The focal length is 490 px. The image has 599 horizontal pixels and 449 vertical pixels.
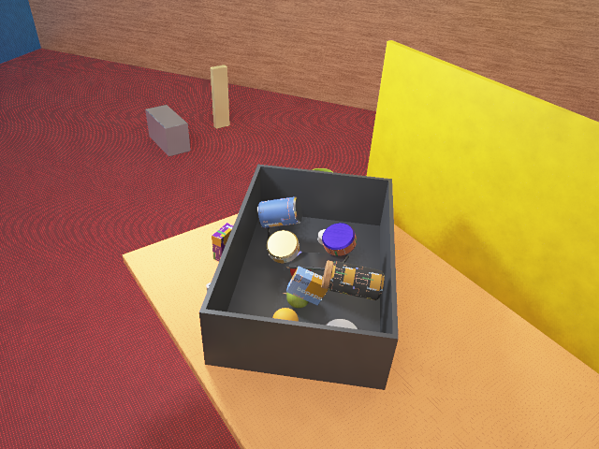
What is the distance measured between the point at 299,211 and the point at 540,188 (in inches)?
25.09

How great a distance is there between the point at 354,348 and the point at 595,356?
29.92 inches

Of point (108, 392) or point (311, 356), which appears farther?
point (108, 392)

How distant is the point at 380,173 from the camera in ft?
5.837

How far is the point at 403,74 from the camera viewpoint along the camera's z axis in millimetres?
1534

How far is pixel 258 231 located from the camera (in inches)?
57.84

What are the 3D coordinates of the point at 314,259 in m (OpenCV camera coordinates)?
(0.039, 0.090, 1.244)

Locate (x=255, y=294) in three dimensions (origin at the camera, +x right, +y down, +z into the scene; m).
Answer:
(-0.113, 0.180, 1.261)

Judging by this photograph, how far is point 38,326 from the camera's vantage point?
196.8 cm

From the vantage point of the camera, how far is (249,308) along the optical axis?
1.221m

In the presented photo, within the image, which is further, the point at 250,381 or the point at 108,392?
the point at 108,392

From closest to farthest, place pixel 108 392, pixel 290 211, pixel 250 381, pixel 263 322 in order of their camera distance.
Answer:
pixel 263 322, pixel 250 381, pixel 290 211, pixel 108 392

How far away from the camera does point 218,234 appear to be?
131.8cm

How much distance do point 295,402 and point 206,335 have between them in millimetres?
234

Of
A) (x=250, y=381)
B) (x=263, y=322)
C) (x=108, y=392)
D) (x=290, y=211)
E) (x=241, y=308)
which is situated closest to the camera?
(x=263, y=322)

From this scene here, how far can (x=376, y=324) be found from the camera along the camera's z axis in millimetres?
1200

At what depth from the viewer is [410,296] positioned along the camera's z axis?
128.4cm

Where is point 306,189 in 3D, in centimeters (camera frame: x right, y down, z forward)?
(2.1, -10.6, 147.6)

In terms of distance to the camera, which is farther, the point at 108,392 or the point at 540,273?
the point at 108,392

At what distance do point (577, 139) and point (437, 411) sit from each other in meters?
0.713

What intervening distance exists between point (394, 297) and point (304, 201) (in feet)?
1.799

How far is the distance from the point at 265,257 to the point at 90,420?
0.889 m

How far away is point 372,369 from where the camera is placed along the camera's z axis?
1.017m
